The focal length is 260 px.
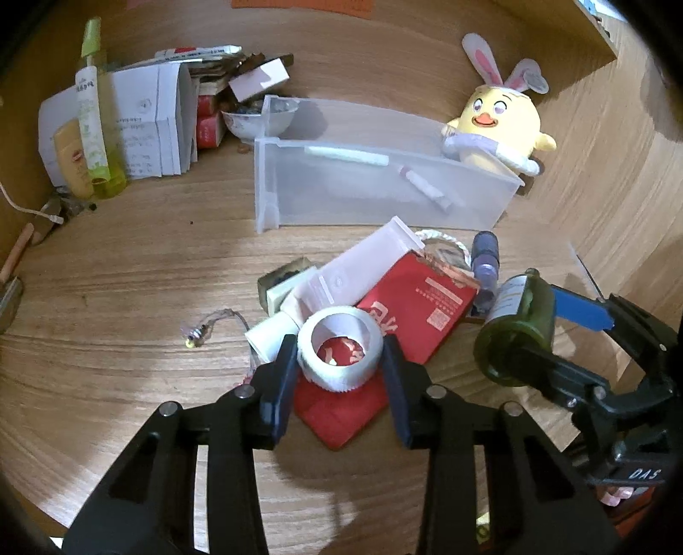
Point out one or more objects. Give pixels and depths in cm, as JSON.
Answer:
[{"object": "tape roll", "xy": [340, 351], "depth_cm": 13.3}, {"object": "red packet", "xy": [410, 307], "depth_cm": 14.9}, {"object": "bin", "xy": [384, 201], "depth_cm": 20.9}]

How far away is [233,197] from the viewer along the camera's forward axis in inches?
9.00

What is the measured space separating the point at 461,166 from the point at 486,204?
0.226 feet

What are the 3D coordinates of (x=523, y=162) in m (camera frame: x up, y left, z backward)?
(0.168, -0.269, -0.293)

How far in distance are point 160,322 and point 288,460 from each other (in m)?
0.11

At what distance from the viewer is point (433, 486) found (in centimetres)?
4.3

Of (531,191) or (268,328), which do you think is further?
(531,191)

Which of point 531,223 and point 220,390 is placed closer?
point 220,390

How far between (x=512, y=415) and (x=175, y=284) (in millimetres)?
195

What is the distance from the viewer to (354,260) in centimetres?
16.4

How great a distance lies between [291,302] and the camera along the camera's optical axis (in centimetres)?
13.4

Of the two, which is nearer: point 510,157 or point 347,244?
point 347,244

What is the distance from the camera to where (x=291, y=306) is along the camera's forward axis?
0.13m

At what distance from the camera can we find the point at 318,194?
19.0 centimetres

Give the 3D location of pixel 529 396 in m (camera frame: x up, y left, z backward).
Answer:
(-0.087, -0.136, -0.138)

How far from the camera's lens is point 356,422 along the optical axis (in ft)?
0.37

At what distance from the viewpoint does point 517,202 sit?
0.36 meters

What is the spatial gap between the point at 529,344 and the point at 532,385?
0.79 inches
